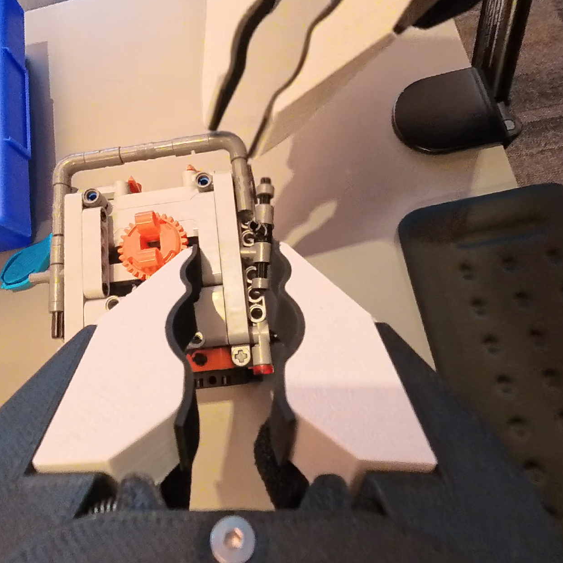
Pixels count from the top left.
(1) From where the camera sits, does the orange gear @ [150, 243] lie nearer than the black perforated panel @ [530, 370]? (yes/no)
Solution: yes
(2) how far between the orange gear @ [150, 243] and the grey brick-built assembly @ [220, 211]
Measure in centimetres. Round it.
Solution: 3
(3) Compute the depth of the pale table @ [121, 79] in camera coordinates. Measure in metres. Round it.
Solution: 0.29
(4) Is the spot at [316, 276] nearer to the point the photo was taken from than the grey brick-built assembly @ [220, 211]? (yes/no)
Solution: yes
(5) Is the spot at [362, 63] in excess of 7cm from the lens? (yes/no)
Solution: yes
